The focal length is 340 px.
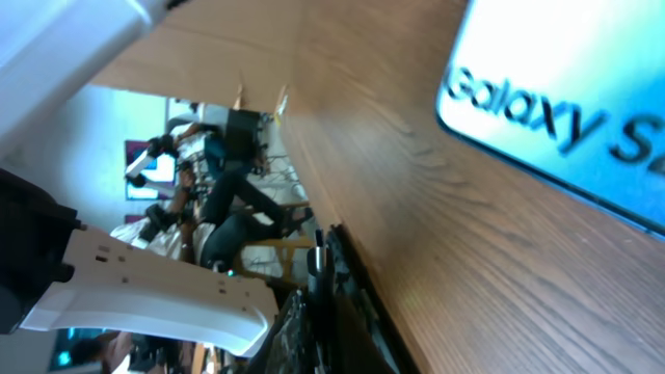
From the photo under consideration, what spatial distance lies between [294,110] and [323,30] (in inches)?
7.51

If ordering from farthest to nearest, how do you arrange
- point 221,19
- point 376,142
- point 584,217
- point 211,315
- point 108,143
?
point 108,143 → point 221,19 → point 376,142 → point 211,315 → point 584,217

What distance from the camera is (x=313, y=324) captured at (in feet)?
0.24

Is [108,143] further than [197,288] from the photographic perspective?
Yes

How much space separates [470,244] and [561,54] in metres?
0.28

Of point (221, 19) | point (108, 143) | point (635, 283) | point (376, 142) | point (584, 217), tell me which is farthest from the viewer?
point (108, 143)

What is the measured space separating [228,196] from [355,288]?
5.775ft

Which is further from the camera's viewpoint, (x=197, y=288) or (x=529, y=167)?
(x=197, y=288)

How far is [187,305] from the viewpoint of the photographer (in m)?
0.28

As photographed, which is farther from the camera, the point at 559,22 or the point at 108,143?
the point at 108,143

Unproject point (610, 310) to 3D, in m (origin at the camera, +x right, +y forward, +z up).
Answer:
(0.182, 0.216, -0.081)

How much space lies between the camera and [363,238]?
485mm

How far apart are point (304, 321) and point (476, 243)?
10.93 inches

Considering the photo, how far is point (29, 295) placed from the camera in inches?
8.10

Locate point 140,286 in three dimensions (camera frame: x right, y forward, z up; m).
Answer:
(-0.146, 0.260, -0.078)

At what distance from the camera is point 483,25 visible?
7.5 cm

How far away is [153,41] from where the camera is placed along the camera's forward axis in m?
0.65

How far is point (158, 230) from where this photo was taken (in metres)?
1.70

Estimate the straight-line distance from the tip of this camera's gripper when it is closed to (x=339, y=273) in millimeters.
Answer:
398

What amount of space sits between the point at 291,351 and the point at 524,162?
59 millimetres

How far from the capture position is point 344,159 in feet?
1.78

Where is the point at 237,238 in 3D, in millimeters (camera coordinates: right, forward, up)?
(-477, 1744, -274)

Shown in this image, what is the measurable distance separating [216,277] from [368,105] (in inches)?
12.08

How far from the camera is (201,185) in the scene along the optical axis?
2.37m

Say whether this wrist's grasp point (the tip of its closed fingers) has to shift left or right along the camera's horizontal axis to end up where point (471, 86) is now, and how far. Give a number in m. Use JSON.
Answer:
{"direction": "right", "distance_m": 0.033}

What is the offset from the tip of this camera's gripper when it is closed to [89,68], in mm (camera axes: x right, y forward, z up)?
(-113, 63, 90)

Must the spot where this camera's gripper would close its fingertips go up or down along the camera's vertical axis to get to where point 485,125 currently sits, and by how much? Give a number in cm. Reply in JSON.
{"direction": "up", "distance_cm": 4.8}
